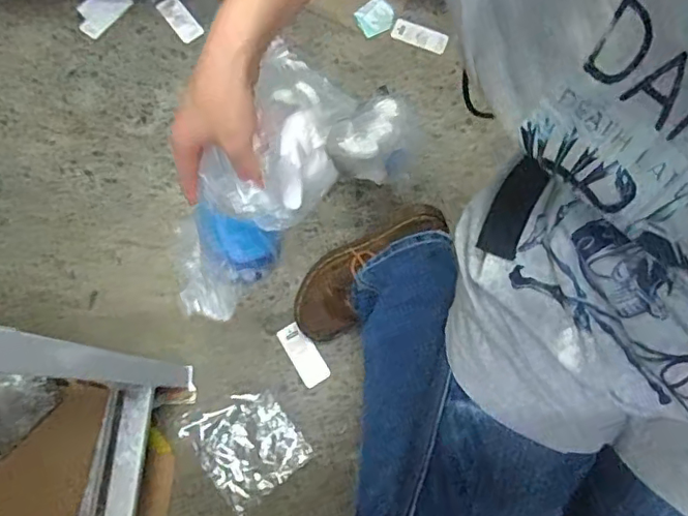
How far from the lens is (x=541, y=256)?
0.450 meters

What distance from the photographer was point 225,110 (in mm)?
412

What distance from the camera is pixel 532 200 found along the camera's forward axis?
450 mm

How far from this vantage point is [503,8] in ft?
1.097

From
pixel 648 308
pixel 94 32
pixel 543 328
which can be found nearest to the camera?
pixel 648 308

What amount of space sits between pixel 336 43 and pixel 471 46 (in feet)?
1.996

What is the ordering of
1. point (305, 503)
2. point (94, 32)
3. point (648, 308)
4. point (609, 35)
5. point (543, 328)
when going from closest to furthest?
1. point (609, 35)
2. point (648, 308)
3. point (543, 328)
4. point (305, 503)
5. point (94, 32)

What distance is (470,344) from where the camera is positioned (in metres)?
0.477

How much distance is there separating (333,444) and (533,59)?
0.605 metres

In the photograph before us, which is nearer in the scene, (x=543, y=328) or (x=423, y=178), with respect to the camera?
(x=543, y=328)

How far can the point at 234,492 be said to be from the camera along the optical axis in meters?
0.772

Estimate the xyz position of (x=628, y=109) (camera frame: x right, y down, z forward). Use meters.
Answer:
(0.153, -0.080, 0.304)

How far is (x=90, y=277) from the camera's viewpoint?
858 millimetres

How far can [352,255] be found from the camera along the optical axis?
0.758 m

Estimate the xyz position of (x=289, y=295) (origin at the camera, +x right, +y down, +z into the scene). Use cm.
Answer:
(-8.0, 5.5, 85.2)

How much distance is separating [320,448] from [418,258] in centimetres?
30.5

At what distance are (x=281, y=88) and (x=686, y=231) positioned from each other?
0.518 meters

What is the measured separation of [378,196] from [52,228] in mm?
490

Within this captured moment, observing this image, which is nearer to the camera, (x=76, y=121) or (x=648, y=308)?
(x=648, y=308)

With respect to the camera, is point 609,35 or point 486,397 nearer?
point 609,35

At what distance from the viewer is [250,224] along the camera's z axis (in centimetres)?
48.4

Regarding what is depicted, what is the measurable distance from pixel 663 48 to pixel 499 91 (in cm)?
11.4

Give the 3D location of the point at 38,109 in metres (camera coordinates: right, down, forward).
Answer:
(-0.480, -0.235, 0.926)
